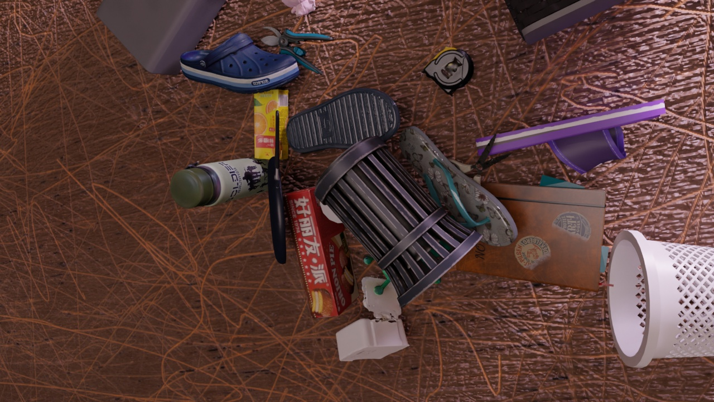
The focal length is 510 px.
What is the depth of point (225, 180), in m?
0.90
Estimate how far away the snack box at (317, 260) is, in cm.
96.1
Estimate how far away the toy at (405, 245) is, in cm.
91.4
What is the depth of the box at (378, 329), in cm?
95.4
